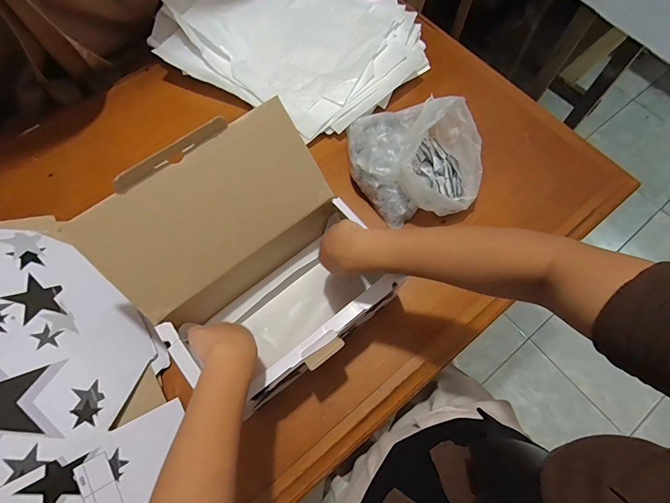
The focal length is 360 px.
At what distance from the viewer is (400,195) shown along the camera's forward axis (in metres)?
0.560

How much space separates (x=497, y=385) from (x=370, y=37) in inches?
41.21

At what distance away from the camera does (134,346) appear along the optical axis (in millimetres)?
494

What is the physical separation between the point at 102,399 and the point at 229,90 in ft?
1.748

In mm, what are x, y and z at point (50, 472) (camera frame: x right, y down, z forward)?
(-296, 231, 382)

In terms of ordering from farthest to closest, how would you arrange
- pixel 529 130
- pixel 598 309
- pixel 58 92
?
pixel 58 92 > pixel 529 130 > pixel 598 309

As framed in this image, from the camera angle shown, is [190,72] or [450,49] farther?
[450,49]

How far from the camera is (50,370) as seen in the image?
16.62 inches

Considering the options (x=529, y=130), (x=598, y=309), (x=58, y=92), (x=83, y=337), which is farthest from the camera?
(x=58, y=92)

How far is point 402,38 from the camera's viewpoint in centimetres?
68.4

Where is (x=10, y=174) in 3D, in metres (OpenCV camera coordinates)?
(-0.553, -0.131, 0.626)

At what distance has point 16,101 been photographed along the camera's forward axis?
0.695m

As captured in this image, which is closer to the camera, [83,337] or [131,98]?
[83,337]

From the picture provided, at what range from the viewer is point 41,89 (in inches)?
27.62

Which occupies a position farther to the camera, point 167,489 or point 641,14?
point 641,14

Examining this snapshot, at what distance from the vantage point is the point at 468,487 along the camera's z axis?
30.0 cm

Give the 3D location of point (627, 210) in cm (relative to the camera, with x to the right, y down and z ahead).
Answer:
(109.4, -15.2, 132.9)

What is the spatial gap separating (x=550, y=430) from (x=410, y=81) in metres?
1.091

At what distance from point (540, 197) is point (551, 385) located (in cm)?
80.0

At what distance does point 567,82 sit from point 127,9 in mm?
1484

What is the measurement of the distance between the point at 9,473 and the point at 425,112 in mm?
640

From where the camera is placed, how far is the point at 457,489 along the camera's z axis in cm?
30.5

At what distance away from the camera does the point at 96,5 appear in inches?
24.94
